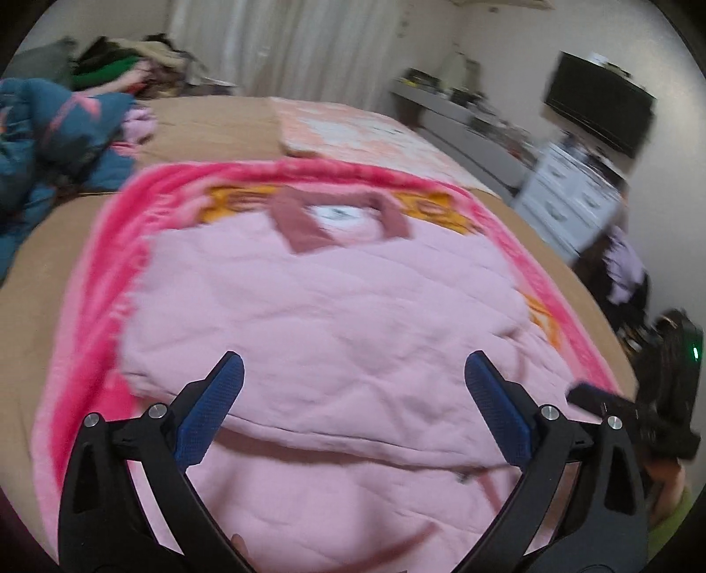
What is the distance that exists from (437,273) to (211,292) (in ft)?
0.90

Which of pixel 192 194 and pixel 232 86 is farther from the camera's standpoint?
pixel 232 86

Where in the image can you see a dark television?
(600, 106)

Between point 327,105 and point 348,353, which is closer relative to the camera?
point 348,353

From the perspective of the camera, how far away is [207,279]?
0.735ft

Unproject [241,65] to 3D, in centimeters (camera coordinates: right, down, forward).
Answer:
(-97.2, -189.2, 167.1)

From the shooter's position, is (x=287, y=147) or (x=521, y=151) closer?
(x=287, y=147)

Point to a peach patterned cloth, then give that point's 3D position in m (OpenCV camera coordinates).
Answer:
(353, 132), at (0.003, -0.593, 0.971)

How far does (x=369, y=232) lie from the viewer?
0.43 metres

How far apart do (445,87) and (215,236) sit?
2.82m

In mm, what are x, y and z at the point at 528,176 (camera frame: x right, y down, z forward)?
(1088, -647, 1334)

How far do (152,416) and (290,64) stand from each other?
2.69 metres

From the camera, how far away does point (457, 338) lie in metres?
0.26

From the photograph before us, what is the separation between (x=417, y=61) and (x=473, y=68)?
659 millimetres

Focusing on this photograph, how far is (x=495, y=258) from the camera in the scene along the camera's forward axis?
0.42 meters

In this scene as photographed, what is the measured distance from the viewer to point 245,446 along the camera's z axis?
17.4 cm

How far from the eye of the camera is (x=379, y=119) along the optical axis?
133.7 centimetres

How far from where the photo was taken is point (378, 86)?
2.29 m

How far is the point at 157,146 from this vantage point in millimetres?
569
